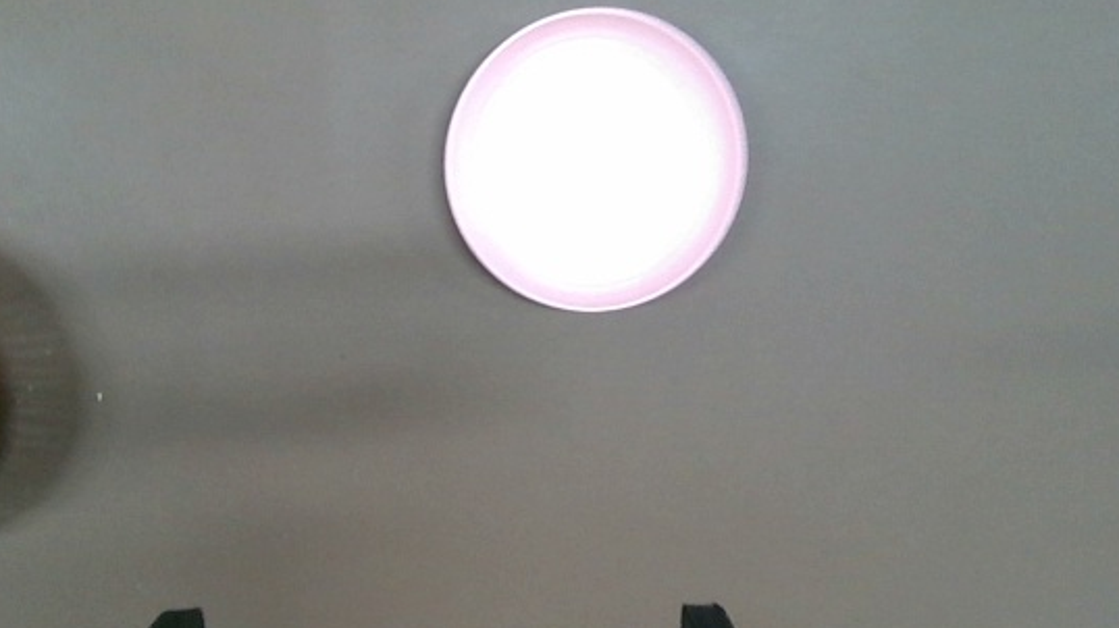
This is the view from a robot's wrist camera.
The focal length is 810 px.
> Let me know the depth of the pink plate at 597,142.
53.8 centimeters
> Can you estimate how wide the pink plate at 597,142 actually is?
19.7 centimeters
